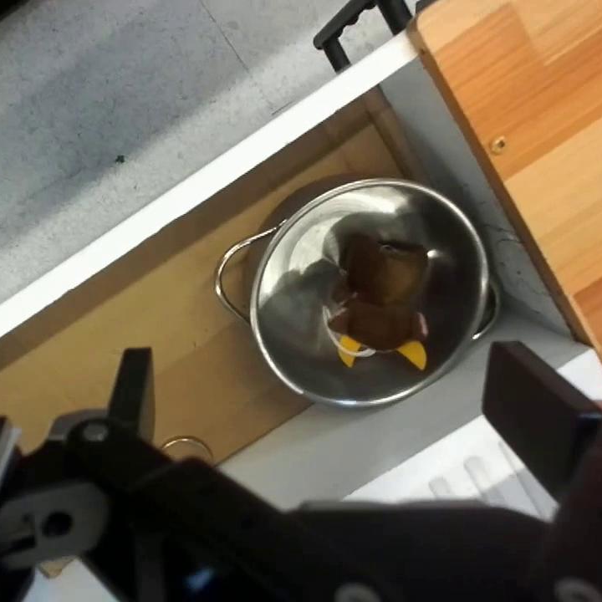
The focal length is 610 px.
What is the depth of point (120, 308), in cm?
34.8
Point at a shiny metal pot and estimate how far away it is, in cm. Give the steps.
Position in the image: (384, 207)
Endpoints: (265, 359), (463, 214)
Apparent size = √((463 - 265)² + (359 - 214)²) = 245 px
Physical size ≈ 11.9 cm
Distance = focal length · physical size / apparent size = 610 · 11.9 / 245 = 29.6 cm
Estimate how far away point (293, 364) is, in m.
0.32
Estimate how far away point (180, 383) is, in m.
0.36
